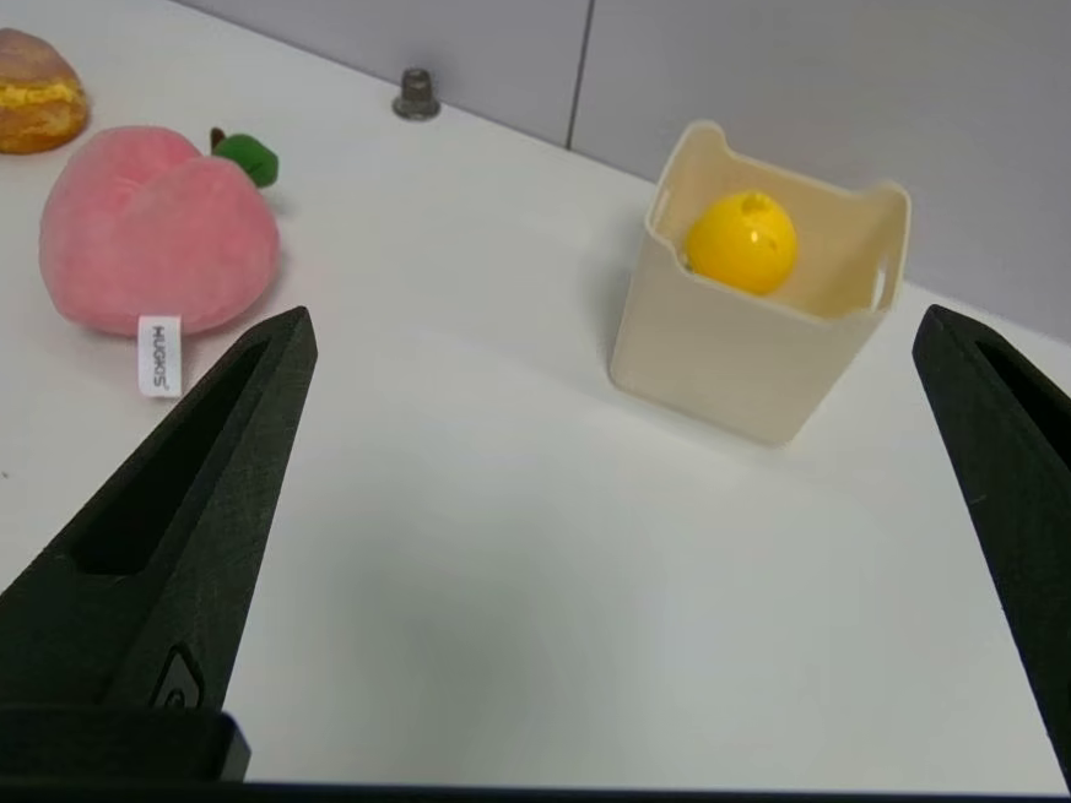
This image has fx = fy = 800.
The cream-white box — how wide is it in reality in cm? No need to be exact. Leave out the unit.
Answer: 11
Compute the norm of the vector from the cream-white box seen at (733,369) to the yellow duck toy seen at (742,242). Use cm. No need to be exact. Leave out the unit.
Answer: 7
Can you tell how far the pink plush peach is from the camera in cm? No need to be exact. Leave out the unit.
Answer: 40
